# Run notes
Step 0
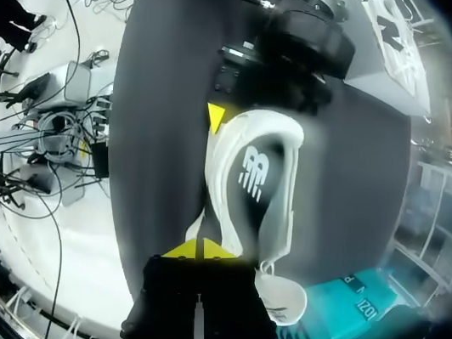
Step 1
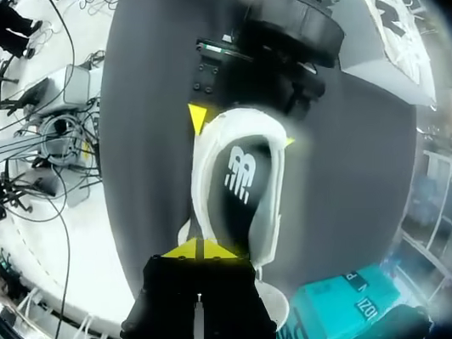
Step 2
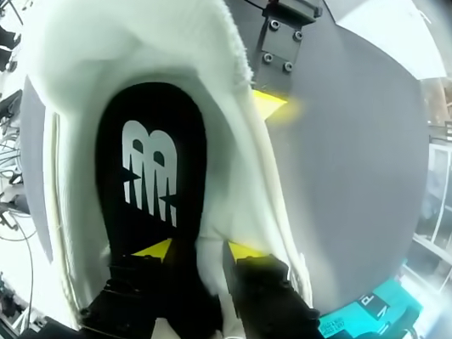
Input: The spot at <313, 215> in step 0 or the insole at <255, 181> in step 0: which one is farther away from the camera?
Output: The spot at <313, 215> in step 0 lies farther out.
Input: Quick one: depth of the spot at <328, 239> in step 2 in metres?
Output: Roughly 0.159 meters.
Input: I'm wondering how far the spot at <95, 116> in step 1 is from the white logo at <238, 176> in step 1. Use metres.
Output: I get 0.947 meters.
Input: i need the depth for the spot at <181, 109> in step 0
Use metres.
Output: The depth is 0.219 meters.
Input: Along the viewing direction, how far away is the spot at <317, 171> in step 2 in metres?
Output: Roughly 0.143 meters.
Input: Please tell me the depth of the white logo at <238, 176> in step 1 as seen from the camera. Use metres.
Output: It's roughly 0.192 meters from the lens.
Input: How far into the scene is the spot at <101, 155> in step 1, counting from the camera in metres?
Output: Approximately 0.215 meters.
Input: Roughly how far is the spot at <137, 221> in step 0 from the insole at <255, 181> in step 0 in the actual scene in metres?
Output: Estimated: 0.183 meters.
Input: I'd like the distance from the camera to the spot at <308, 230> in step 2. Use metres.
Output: Its depth is about 0.152 meters.
